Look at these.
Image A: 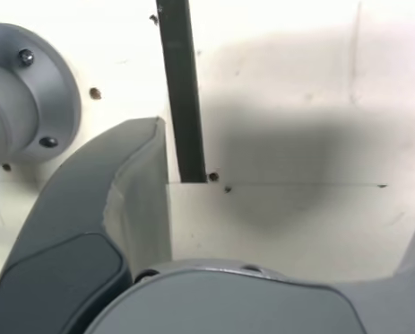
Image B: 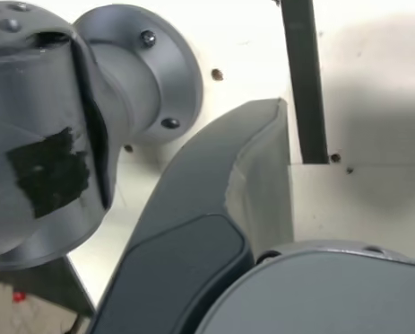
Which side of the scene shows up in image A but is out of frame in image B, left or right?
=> right
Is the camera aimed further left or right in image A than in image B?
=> right
